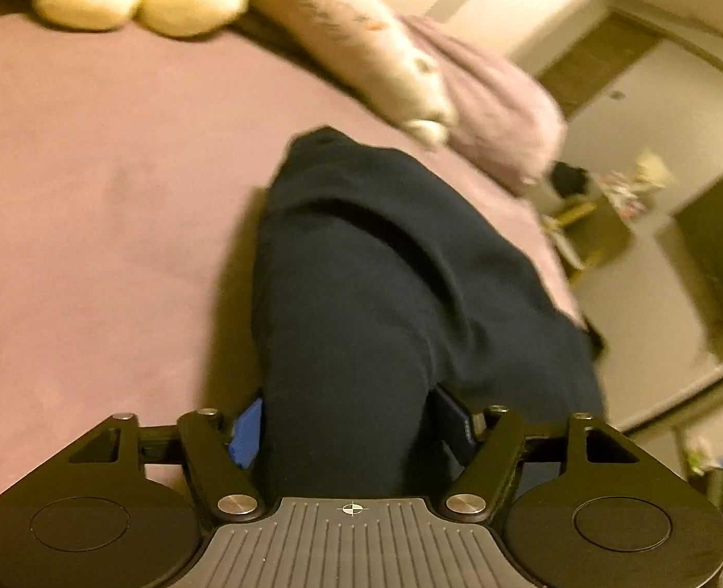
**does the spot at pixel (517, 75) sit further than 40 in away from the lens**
no

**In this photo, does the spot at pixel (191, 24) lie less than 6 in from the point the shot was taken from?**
no

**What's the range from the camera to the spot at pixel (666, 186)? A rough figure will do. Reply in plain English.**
68 in, roughly.

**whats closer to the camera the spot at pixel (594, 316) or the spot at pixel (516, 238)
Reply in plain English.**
It looks like the spot at pixel (516, 238) is nearer.

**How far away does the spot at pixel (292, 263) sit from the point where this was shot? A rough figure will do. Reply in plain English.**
It's roughly 7 in from the lens.

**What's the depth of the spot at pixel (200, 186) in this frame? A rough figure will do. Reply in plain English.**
Roughly 11 in.

